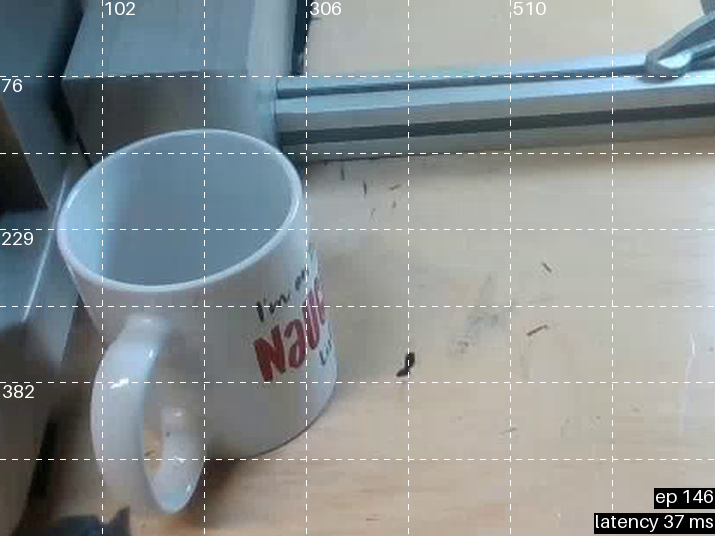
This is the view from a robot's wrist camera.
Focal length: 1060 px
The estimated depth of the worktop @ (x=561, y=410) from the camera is 40.0 cm.
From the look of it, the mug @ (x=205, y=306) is 34.3 cm from the camera.
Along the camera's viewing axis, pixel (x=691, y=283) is 43.9 cm out.
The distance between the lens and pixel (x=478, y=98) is 50.0 cm.
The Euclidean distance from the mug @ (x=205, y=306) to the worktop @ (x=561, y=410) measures 14.5 cm.
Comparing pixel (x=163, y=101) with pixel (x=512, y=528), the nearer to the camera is pixel (x=512, y=528).
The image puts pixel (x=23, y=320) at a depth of 39.7 cm.
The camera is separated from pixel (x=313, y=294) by 38.3 cm.
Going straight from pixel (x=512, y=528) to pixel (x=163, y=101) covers 23.0 cm.
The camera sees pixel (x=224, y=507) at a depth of 38.8 cm.
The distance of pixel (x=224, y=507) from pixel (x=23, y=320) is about 10.0 cm.
